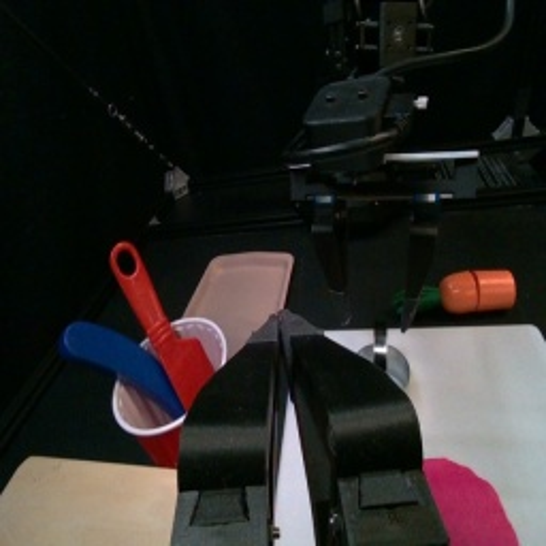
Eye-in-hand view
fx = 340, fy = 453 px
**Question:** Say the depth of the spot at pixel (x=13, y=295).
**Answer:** 452 mm.

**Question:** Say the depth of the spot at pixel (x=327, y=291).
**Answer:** 473 mm.

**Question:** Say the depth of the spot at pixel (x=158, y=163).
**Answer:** 783 mm.

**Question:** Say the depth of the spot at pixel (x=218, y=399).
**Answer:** 81 mm.

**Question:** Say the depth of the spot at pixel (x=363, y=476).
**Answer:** 71 mm.

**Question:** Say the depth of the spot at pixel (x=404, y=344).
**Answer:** 381 mm.

